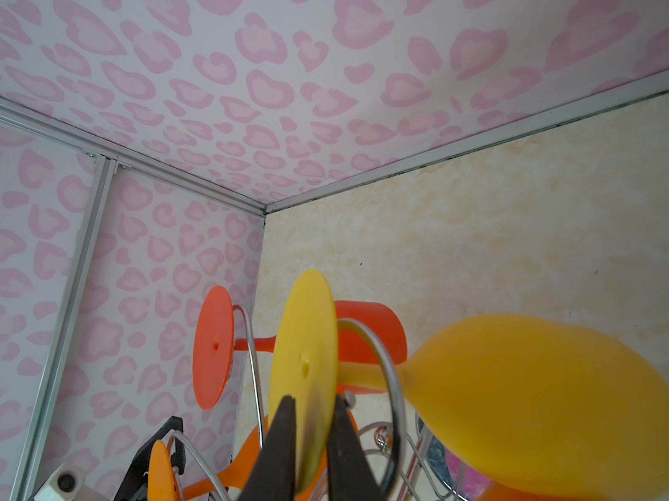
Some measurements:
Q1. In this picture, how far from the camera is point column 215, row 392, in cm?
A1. 17.1 centimetres

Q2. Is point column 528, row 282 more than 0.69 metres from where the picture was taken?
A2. No

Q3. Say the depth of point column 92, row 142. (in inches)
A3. 21.3 inches

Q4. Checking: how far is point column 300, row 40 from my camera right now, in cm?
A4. 33.0 centimetres

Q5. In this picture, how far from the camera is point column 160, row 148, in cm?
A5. 58.1 centimetres

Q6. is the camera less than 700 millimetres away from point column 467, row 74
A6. Yes

